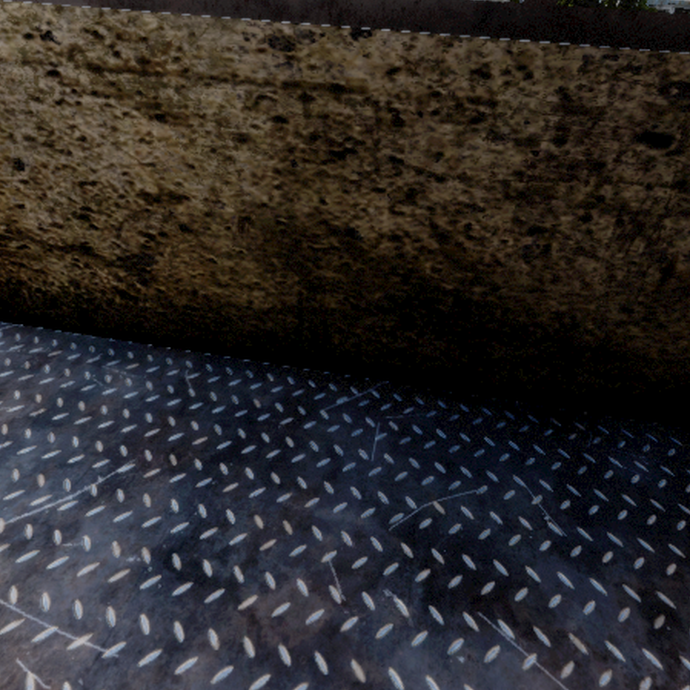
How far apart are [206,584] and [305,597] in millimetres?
193

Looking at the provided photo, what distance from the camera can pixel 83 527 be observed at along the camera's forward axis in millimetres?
1052

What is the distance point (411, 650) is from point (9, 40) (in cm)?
159

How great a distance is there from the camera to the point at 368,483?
1.19 m

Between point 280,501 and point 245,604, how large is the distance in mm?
241

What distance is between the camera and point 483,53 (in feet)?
3.32

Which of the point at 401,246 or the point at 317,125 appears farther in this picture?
the point at 401,246

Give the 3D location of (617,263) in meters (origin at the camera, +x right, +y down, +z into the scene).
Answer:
(0.67, -0.20, 1.20)

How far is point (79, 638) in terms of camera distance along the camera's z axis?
87cm

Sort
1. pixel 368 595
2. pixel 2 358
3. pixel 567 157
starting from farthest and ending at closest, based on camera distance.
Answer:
pixel 2 358, pixel 567 157, pixel 368 595

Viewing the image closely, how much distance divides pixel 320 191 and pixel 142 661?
104 centimetres

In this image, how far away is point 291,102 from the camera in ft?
3.72

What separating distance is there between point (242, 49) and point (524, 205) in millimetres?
737

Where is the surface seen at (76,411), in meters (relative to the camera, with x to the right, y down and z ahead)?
(-0.73, 0.18, 1.34)

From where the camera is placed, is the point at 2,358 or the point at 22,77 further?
the point at 2,358

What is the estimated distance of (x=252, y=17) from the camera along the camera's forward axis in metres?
1.12

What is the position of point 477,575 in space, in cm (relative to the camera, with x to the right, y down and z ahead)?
(27, 47, 101)

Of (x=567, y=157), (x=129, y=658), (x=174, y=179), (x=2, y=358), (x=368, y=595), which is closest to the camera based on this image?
(x=129, y=658)

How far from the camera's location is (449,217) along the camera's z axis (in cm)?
121

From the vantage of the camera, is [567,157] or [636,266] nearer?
[567,157]

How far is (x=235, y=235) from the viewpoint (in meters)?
1.35

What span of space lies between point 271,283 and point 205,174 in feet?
1.09

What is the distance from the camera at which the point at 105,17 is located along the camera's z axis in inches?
43.6
